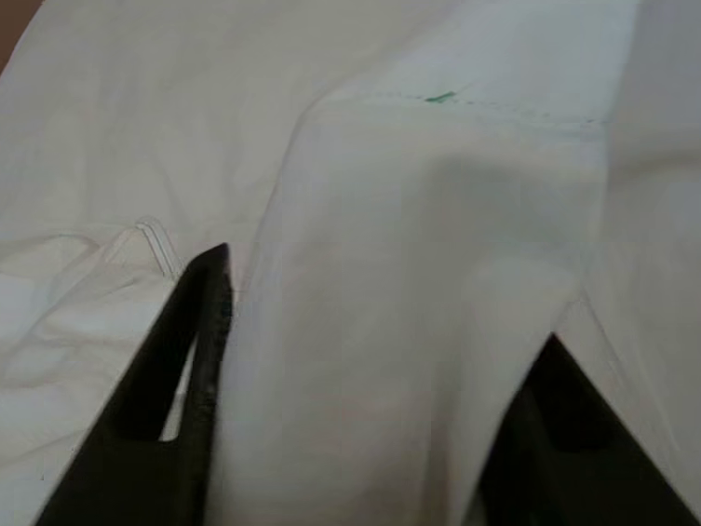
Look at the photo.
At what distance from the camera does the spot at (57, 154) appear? around 65.3 cm
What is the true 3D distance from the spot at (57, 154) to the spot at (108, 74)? around 14.1 cm
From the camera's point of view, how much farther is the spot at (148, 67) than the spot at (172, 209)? around 22.8 cm
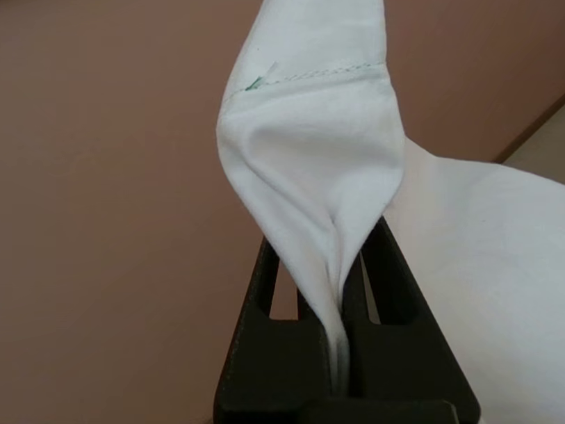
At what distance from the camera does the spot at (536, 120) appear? around 177.7 cm
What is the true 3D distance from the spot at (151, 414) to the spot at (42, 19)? around 77.3 cm
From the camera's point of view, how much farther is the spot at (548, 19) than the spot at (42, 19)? around 97.5 cm
